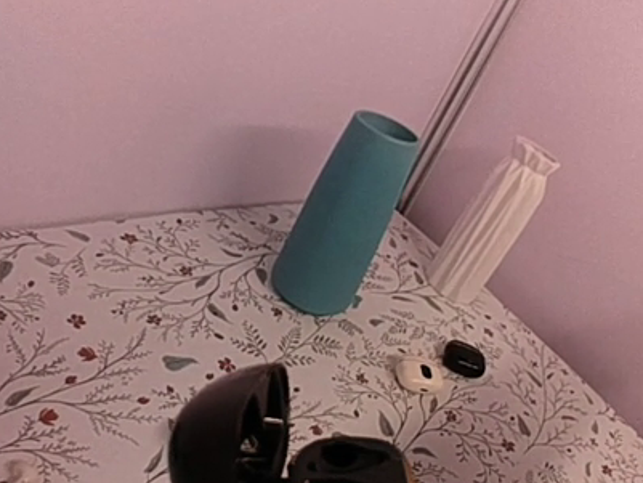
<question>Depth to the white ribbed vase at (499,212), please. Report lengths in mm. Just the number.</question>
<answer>681</answer>
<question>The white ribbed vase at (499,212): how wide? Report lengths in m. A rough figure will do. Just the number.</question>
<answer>0.08</answer>
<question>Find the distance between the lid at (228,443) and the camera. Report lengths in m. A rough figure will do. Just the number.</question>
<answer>0.07</answer>
